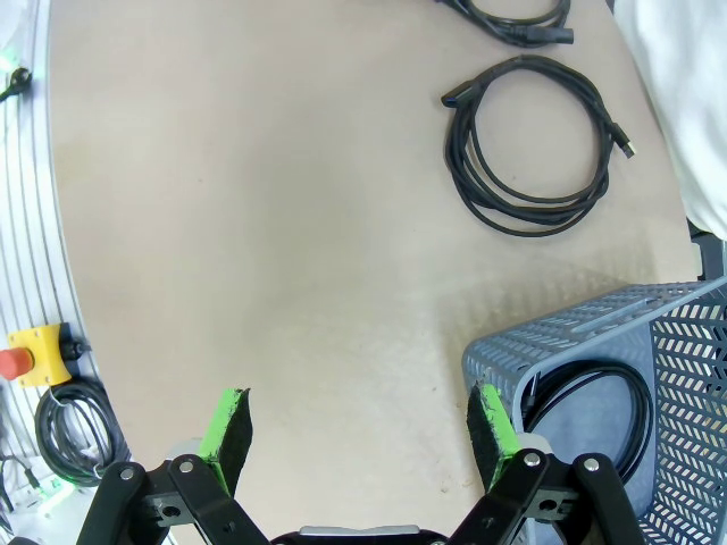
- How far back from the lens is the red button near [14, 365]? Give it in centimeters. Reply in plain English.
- Maybe 34 centimeters.
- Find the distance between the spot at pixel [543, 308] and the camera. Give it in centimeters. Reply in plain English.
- Around 33 centimeters.
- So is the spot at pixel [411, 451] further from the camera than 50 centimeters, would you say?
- no
